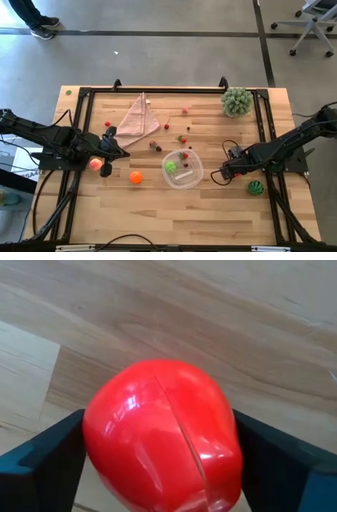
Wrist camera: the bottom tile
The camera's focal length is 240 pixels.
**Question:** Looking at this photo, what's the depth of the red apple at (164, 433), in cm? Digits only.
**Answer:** 7.5

